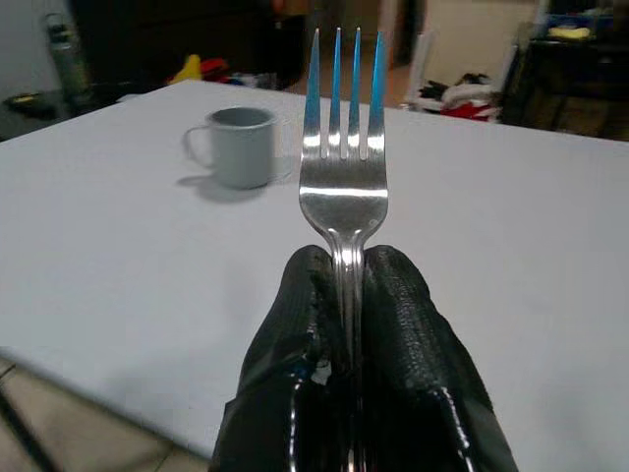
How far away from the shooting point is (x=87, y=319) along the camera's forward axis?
29.3 cm

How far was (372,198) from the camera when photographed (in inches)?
4.47

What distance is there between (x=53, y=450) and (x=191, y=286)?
2.548 ft

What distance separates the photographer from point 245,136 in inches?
16.92

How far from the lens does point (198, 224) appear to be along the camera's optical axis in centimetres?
40.3

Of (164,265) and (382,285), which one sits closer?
(382,285)

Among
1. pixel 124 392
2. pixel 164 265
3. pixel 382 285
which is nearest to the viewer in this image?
pixel 382 285

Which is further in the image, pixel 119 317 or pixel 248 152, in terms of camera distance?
pixel 248 152

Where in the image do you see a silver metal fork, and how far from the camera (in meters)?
[343, 178], 0.119 meters

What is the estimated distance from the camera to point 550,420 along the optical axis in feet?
0.784

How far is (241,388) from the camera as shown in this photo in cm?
6.5

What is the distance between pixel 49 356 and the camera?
10.46 inches

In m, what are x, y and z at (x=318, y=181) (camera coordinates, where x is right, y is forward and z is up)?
(0.001, 0.119, 0.015)

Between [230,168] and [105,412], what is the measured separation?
11.11 inches

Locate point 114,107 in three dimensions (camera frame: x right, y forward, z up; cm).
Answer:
(-37.6, 74.6, 23.0)

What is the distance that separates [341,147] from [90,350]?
0.242 m

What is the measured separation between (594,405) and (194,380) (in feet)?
0.825

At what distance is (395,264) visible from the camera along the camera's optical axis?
82 mm
